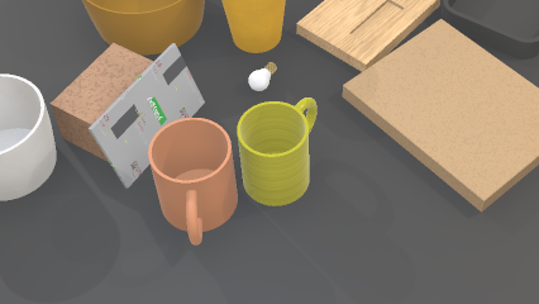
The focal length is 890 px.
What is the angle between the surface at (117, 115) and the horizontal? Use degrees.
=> 69 degrees
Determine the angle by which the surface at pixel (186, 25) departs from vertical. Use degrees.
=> 10 degrees
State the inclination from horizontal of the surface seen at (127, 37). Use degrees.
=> 81 degrees
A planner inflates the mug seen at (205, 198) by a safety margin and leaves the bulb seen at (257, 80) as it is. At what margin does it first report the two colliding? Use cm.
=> 11 cm
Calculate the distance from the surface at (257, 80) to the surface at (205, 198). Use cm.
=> 18 cm
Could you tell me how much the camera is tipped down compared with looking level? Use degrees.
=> 52 degrees
